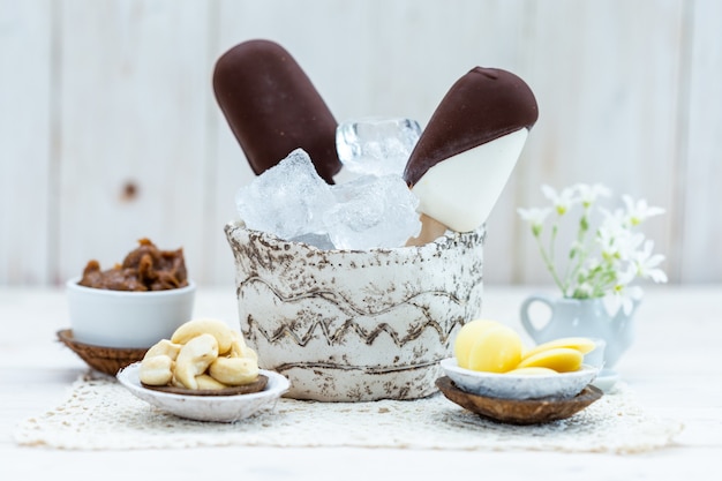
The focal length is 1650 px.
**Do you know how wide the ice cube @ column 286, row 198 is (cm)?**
I'd put it at 5.0 centimetres.

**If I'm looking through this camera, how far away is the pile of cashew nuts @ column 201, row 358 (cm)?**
Depth: 81.4 centimetres.

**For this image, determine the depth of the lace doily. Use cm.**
About 83.2 centimetres.

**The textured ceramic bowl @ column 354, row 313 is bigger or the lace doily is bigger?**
The lace doily is physically larger.

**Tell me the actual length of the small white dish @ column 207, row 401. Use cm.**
close to 8.3 centimetres

